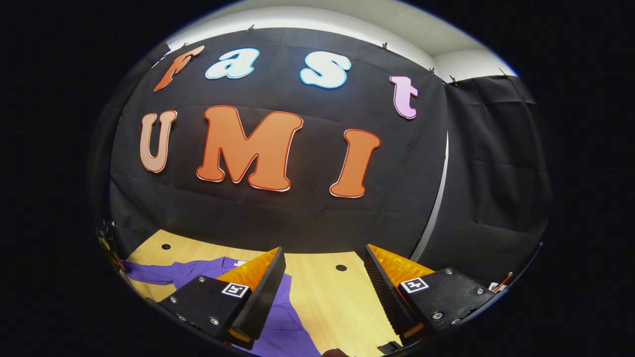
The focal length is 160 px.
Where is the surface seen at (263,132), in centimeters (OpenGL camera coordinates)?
(-18.1, 18.9, -47.1)

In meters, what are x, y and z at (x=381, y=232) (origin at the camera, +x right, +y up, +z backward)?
(0.337, -0.297, -0.764)

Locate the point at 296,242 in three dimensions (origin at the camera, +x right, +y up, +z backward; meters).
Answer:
(-0.100, -0.310, -0.678)

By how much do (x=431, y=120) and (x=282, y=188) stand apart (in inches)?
33.56

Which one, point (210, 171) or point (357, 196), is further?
point (357, 196)

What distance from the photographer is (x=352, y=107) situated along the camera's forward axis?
1.726ft

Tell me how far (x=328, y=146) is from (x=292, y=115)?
176 millimetres

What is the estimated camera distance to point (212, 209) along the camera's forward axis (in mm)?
519

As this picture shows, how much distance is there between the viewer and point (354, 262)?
2.283ft

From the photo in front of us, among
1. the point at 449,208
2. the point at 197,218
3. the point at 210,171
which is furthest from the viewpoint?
the point at 449,208

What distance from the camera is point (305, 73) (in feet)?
1.472

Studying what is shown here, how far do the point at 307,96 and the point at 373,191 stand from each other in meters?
0.507

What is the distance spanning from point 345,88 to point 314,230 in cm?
68.1

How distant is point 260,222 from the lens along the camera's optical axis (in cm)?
59.1

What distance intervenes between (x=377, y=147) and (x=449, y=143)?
1.823 ft

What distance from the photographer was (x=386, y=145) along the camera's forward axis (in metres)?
0.611

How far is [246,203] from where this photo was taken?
1.786 ft

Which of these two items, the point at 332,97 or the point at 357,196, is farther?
the point at 357,196

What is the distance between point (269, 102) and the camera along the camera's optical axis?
453 millimetres

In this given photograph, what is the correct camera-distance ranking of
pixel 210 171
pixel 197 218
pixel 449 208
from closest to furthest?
pixel 210 171 < pixel 197 218 < pixel 449 208

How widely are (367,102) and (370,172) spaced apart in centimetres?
32.8

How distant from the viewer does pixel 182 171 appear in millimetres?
435

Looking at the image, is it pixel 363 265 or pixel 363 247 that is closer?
pixel 363 265
